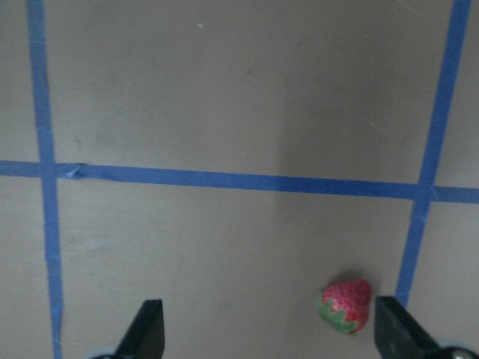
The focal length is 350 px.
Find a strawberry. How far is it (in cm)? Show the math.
Position in the image: (343, 307)
Opposite edges: (316, 306), (368, 306)
Size in pixels = 368 − 316 = 52 px
Physical size ≈ 3.1 cm
Distance = focal length × physical size / size in pixels = 350 × 3.1 / 52 = 20.9 cm
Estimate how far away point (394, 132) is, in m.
0.207
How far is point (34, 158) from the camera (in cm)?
21.8
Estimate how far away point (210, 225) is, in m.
0.226
